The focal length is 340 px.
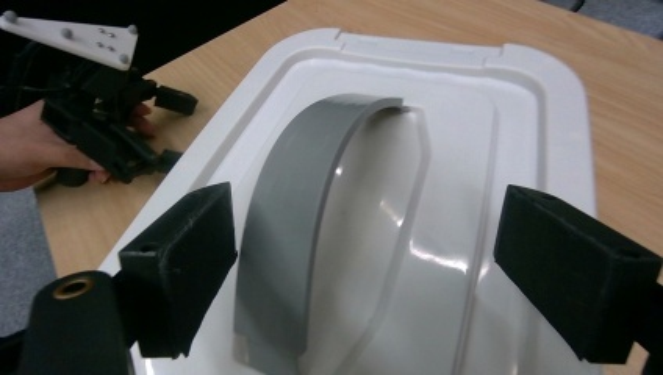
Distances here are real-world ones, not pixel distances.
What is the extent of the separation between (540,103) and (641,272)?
11.2cm

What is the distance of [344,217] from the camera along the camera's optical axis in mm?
130

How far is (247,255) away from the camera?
0.280 feet

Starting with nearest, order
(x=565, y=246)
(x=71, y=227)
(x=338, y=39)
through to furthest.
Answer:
(x=565, y=246) < (x=338, y=39) < (x=71, y=227)

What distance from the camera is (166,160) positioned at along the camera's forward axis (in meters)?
0.292

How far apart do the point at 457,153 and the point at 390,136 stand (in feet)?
0.096

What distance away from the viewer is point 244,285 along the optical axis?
86mm

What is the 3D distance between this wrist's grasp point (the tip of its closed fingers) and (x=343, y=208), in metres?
0.019

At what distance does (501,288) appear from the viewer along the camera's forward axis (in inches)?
3.97

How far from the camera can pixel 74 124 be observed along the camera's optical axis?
0.260 meters

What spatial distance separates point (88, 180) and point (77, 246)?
2.95 inches

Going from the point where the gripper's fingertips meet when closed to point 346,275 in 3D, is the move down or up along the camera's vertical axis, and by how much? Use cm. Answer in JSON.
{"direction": "down", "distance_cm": 2.5}

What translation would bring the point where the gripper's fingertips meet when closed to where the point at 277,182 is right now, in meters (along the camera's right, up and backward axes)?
(-0.025, 0.008, 0.011)

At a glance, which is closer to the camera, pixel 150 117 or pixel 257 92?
pixel 257 92

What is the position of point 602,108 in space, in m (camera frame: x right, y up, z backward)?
(0.253, 0.073, -0.313)

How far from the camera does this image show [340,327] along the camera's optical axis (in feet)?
0.367

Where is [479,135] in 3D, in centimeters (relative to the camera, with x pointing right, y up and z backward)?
(6.4, 2.3, -14.7)

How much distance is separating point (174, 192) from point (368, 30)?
1.208ft

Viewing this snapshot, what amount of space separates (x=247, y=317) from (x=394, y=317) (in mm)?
47

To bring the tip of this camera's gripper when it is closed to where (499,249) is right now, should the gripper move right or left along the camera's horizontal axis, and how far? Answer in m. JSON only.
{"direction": "right", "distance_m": 0.038}

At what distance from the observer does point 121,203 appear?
32.2 cm

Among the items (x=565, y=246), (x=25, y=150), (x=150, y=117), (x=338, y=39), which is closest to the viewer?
(x=565, y=246)

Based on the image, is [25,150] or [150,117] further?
[150,117]

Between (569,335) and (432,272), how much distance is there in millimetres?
49

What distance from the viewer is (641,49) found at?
352 millimetres

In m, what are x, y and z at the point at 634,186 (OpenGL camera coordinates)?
(0.239, 0.000, -0.266)

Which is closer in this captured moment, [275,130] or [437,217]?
[437,217]
